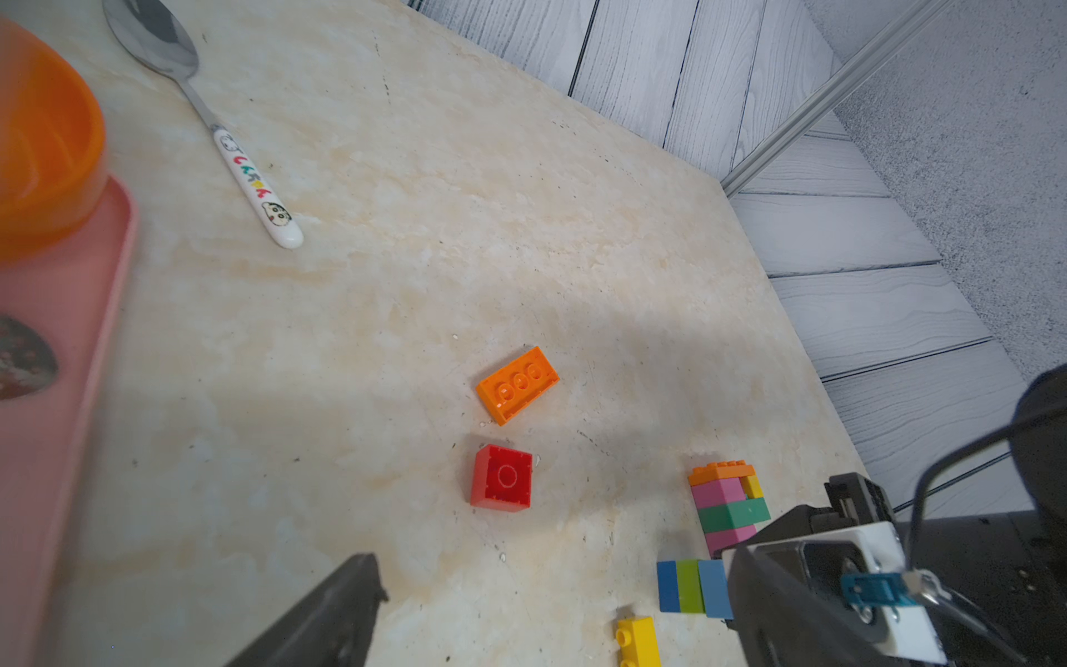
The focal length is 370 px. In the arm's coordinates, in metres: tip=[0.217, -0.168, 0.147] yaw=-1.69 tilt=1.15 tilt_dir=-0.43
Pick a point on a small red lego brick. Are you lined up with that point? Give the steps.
Small red lego brick: pixel (502, 487)
Where the gripper would land, going straight down: (395, 589)
Error right in the image ≈ 0.046 m
Error up in the image ≈ 0.050 m
Image right, in the arm's axes = (cos(yaw), sin(yaw)) = (cos(-1.69), sin(-1.69)) = (-0.119, -0.993)
Image up, in the arm's axes = (-sin(yaw), cos(yaw)) = (0.993, -0.119)
Move = error right × image right + error up × image up = 0.046 × (-0.119, -0.993) + 0.050 × (0.993, -0.119) = (0.044, -0.052) m
New position = tip + move = (0.217, -0.168) + (0.044, -0.052) = (0.261, -0.220) m
Length of the move = √(0.044² + (-0.052)²) = 0.068 m
Lined up (within 0.02 m)? 0.068 ≥ 0.02, so no
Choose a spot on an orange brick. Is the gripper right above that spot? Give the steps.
Orange brick: pixel (509, 390)
Where the gripper would land, going straight down: (395, 589)
Error right in the image ≈ 0.052 m
Error up in the image ≈ 0.116 m
Image right, in the arm's axes = (cos(yaw), sin(yaw)) = (cos(-1.69), sin(-1.69)) = (-0.119, -0.993)
Image up, in the arm's axes = (-sin(yaw), cos(yaw)) = (0.993, -0.119)
Move = error right × image right + error up × image up = 0.052 × (-0.119, -0.993) + 0.116 × (0.993, -0.119) = (0.109, -0.065) m
New position = tip + move = (0.217, -0.168) + (0.109, -0.065) = (0.326, -0.233) m
Length of the move = √(0.109² + (-0.065)²) = 0.127 m
Lined up (within 0.02 m)? 0.127 ≥ 0.02, so no
